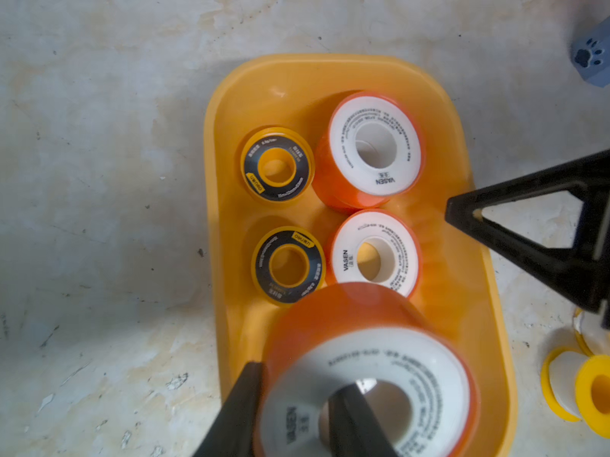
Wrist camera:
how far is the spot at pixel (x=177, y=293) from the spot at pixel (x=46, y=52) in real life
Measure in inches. It's about 8.1 inches.
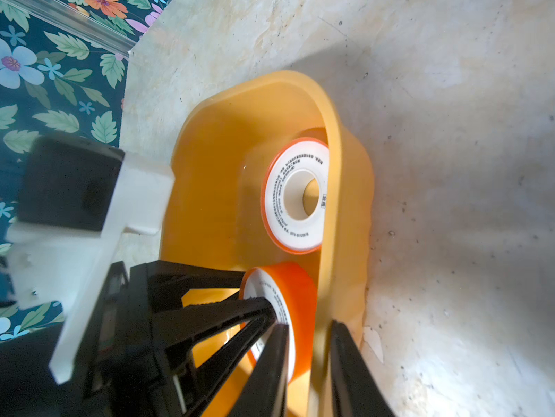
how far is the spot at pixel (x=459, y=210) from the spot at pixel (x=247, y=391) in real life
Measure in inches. It's about 4.8 inches.
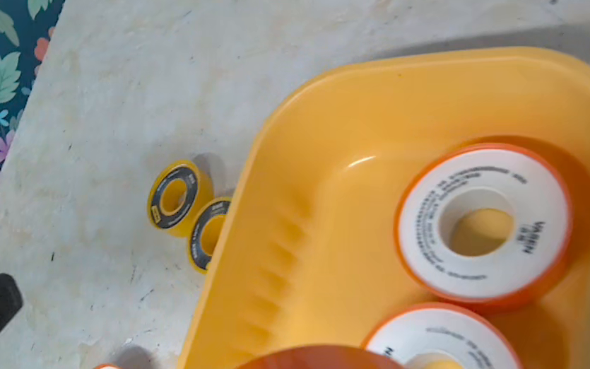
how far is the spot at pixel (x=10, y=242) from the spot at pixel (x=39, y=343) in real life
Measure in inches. It's about 6.5 inches.
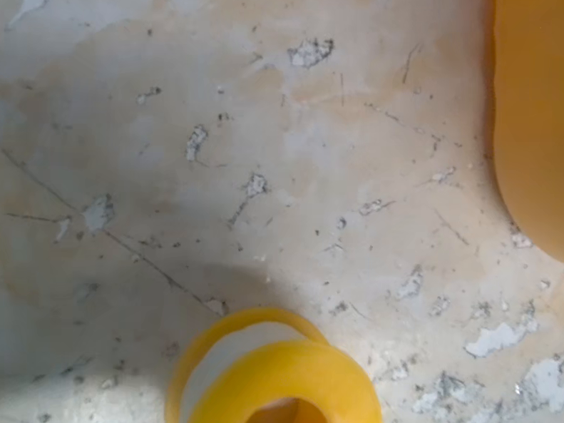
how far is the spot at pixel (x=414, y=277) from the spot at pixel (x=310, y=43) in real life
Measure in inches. It's about 3.1 inches.
